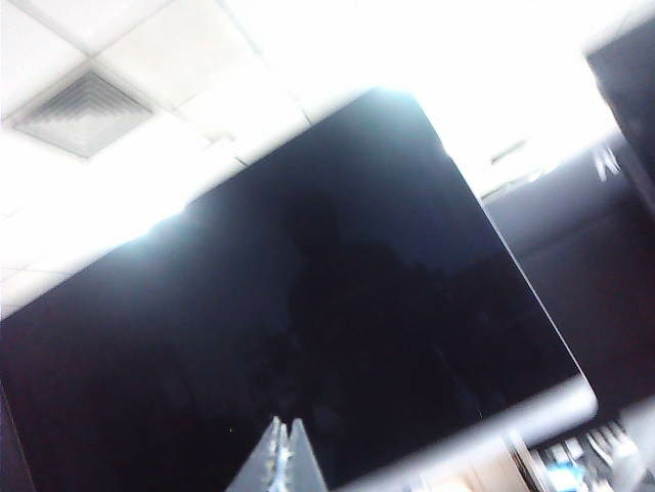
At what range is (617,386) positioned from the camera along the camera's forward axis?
66.4 cm

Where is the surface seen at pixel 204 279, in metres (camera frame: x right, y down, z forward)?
(-0.166, 0.045, 0.599)

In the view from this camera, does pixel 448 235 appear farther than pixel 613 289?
No

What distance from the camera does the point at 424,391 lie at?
1.639ft

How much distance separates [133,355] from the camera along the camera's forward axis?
61.5cm

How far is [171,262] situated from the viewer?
2.025 feet

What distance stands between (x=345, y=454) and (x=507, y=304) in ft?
0.785

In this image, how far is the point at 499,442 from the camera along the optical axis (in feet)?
1.600

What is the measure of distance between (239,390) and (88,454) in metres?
0.238

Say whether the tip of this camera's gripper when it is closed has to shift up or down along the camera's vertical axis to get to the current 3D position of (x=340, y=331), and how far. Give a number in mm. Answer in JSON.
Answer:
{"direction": "down", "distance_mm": 63}

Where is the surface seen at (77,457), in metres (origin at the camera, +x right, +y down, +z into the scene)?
(-0.340, 0.283, 0.619)

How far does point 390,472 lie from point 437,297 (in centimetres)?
19.3

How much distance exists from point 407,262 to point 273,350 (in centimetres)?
19.1

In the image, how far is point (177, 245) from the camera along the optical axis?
24.35 inches

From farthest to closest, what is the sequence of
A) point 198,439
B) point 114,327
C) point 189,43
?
point 114,327 → point 198,439 → point 189,43

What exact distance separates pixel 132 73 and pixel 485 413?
460mm

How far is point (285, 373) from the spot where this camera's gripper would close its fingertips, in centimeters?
47.0

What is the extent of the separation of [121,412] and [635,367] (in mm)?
706

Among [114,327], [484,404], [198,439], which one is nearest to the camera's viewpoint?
[484,404]

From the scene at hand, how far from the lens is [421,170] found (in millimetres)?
534

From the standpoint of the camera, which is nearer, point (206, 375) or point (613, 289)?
point (206, 375)

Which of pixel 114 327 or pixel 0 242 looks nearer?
pixel 0 242

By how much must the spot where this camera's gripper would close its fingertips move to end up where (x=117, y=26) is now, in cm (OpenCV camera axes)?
(-14.8, -19.5, 24.3)

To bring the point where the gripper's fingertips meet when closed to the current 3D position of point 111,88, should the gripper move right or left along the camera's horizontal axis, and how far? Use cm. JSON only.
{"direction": "left", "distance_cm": 17.7}

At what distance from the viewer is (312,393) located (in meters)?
0.535

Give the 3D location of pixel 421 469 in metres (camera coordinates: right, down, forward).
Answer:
(0.093, 0.238, 0.495)

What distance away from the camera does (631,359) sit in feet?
2.179
